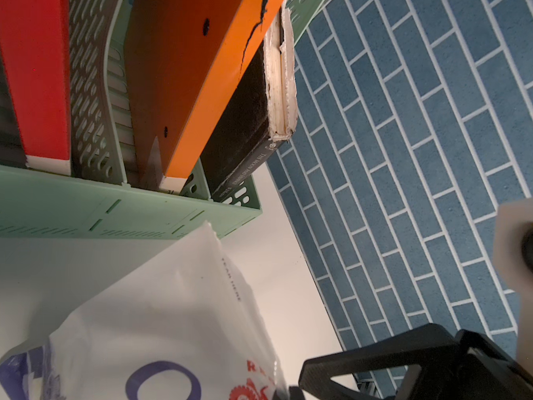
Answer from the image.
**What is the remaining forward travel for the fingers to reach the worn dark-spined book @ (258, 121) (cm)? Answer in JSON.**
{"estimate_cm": 13.7}

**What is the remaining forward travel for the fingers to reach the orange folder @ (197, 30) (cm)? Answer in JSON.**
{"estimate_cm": 13.0}

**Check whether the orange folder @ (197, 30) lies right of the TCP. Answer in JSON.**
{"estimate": false}

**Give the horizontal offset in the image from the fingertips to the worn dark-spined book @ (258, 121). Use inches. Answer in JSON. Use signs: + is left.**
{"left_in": 0.8}

